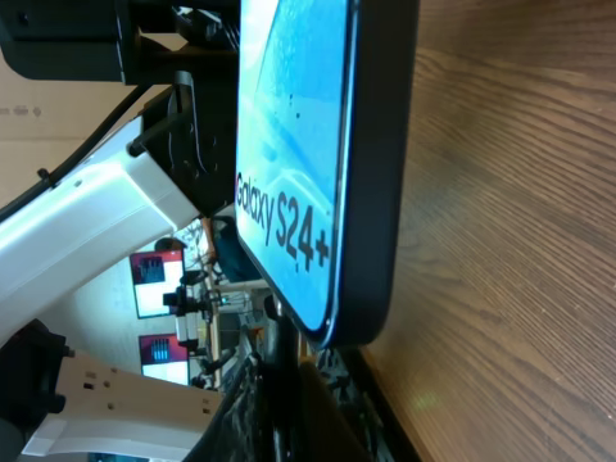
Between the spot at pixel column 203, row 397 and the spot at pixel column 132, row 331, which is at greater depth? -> spot at pixel column 132, row 331
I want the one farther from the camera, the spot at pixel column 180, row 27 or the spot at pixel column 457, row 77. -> spot at pixel column 457, row 77
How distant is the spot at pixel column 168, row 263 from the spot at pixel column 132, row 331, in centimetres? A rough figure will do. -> 75
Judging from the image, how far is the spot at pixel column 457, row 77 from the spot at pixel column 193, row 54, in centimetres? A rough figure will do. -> 22
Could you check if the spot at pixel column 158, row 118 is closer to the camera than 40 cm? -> yep
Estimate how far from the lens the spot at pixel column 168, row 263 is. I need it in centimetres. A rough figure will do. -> 312
